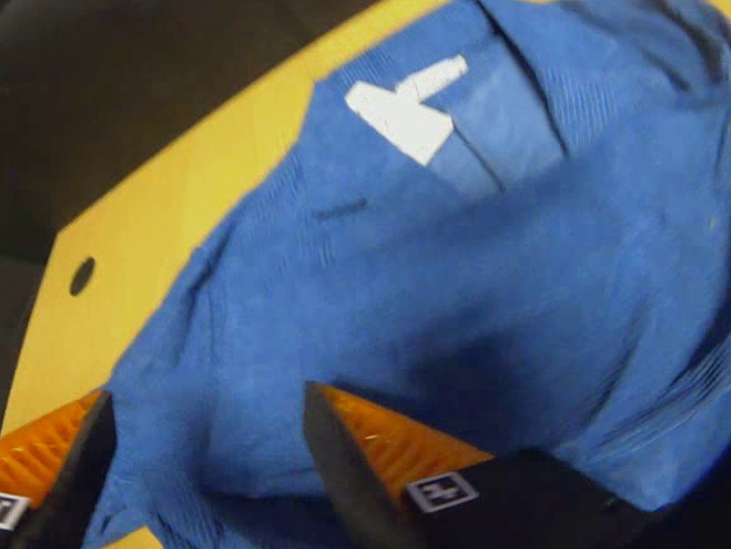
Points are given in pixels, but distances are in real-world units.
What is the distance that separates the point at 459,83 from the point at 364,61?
8.7 cm

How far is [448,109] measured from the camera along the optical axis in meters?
0.213

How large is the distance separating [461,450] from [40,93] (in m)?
0.459

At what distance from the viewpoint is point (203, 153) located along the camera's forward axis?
348mm

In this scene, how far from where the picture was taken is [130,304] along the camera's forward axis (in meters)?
0.301

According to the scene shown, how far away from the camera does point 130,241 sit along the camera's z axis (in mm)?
345

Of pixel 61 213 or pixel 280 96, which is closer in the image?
pixel 280 96

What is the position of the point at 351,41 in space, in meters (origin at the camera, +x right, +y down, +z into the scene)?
(0.007, -0.230, 0.313)

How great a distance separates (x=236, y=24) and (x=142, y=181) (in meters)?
0.230

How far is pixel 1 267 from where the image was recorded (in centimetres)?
54.2

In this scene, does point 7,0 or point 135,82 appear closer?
point 7,0

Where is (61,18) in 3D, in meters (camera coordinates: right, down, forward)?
(-0.239, -0.258, 0.211)

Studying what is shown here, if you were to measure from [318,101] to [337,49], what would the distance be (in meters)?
0.099

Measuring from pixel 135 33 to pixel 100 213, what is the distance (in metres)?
0.269

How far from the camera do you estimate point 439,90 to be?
220 millimetres

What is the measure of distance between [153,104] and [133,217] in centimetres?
14.1

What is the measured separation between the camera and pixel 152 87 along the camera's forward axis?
12.72 inches

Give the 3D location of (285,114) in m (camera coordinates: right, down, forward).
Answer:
(-0.060, -0.150, 0.310)

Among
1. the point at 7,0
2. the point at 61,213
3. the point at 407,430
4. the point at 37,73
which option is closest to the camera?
the point at 407,430

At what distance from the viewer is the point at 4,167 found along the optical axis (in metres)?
0.324

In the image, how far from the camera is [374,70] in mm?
253

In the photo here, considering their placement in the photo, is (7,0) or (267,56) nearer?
(7,0)

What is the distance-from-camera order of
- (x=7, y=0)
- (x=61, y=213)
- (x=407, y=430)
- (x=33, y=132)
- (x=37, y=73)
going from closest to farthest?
(x=407, y=430)
(x=7, y=0)
(x=37, y=73)
(x=33, y=132)
(x=61, y=213)
